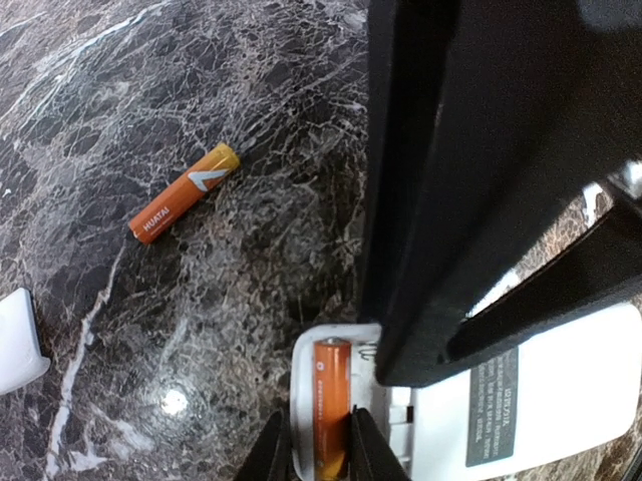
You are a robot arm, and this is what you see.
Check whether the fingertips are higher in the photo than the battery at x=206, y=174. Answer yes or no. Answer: No.
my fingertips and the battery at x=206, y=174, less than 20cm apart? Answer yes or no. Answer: Yes.
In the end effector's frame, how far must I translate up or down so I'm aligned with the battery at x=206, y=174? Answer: 6.3cm up.
